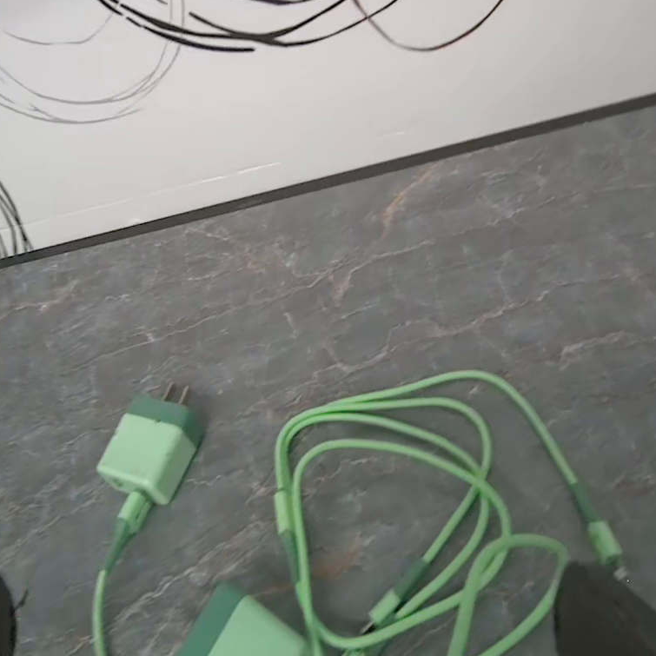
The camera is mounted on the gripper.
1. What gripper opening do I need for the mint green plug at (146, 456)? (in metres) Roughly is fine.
The breadth of the mint green plug at (146, 456) is about 0.05 metres.
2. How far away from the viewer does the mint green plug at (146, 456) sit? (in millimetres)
In camera coordinates, the mint green plug at (146, 456) has a depth of 310 millimetres.
